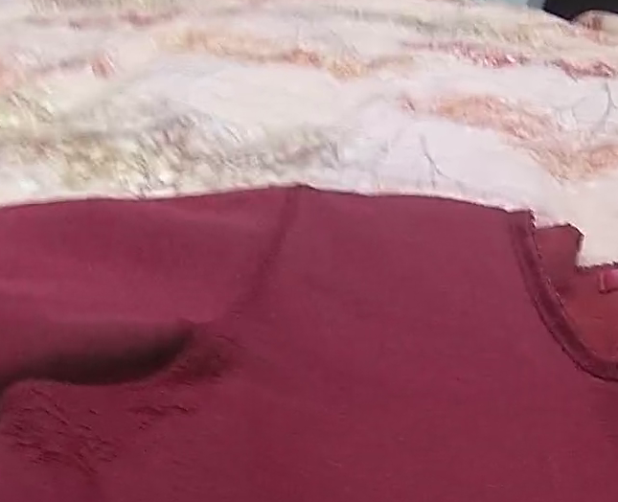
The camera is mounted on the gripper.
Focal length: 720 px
Q1. The surface at [253, 137]: how much farther than the surface at [294, 293]?
A1. 181 mm farther.

Q2. Give me the depth of the surface at [481, 370].
A2. 224 mm from the camera.

Q3. Pick the farther one: the surface at [100, 305] or the surface at [554, 141].
A3. That would be the surface at [554, 141].

Q4. Depth-wise, which is further back, the surface at [425, 349] or the surface at [535, 249]?
A4. The more distant is the surface at [535, 249].

Q5. How far is it from the surface at [425, 349] over to the surface at [253, 137]?
A5. ~238 mm

Q6. Report the point-to-point distance between the surface at [294, 293] and the surface at [481, 370].
A6. Roughly 71 mm.

